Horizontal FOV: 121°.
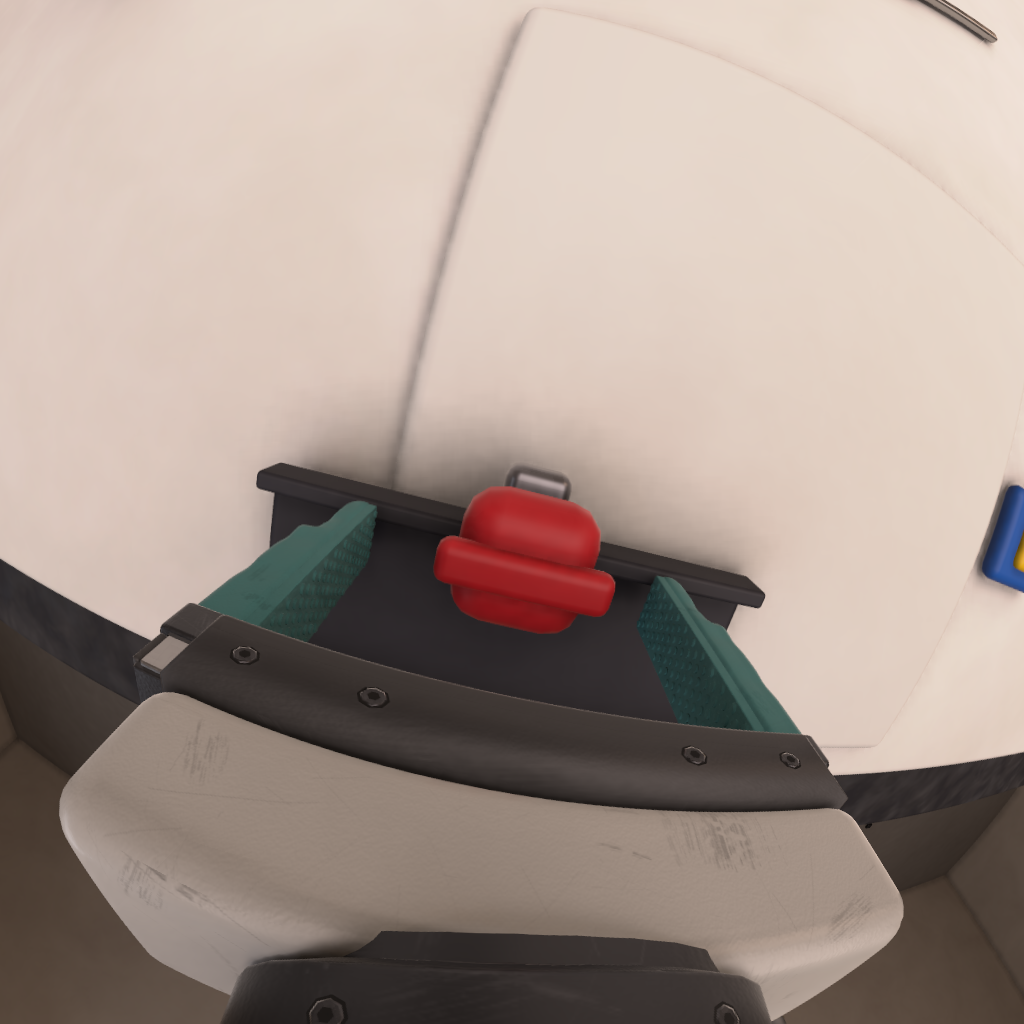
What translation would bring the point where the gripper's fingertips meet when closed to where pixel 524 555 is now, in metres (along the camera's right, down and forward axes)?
(0.004, -0.010, -0.043)

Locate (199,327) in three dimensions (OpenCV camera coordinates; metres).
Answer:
(-0.157, -0.093, 0.196)

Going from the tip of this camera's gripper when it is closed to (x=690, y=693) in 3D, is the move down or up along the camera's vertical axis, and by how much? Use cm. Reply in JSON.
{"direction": "down", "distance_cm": 3.1}

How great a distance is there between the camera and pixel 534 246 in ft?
0.578

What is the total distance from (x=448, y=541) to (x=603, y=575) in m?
0.047

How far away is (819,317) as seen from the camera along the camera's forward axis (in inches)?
7.04

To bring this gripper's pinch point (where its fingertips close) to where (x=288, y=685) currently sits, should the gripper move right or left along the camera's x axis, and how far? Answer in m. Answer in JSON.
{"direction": "left", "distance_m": 0.031}

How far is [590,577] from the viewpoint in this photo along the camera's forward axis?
141 mm

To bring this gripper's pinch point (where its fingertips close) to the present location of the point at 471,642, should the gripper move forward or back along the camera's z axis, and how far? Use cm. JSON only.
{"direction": "forward", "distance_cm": 2.8}

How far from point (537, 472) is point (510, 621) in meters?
0.052

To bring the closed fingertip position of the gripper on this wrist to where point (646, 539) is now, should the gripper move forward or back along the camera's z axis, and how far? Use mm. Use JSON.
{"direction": "forward", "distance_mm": 25}

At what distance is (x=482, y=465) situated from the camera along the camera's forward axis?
0.202 m

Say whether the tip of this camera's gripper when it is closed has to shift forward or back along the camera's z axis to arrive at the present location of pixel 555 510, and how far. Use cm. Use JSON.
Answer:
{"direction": "back", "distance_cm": 3.9}

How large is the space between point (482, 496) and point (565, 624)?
0.049 m

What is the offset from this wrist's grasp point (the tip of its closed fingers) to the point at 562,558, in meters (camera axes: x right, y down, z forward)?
(0.015, -0.008, -0.042)

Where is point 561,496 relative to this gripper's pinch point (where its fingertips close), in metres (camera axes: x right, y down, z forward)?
(0.017, -0.028, -0.017)

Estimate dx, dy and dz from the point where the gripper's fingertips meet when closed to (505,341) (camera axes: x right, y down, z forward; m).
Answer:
(-0.003, -0.091, 0.003)

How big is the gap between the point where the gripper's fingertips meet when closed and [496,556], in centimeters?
4.7

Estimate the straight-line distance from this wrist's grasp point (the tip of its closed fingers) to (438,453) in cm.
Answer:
5.9

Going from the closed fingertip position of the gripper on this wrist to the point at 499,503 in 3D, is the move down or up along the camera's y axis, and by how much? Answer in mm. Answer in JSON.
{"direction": "up", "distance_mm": 25}
